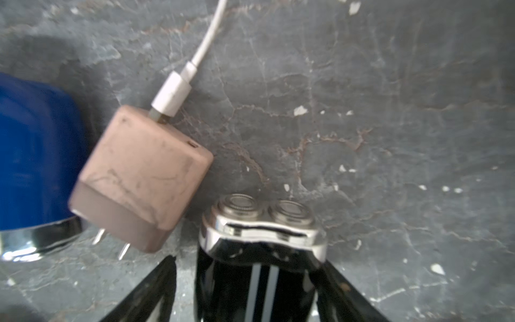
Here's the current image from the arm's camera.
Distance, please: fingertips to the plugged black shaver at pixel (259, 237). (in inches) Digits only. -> 1.4
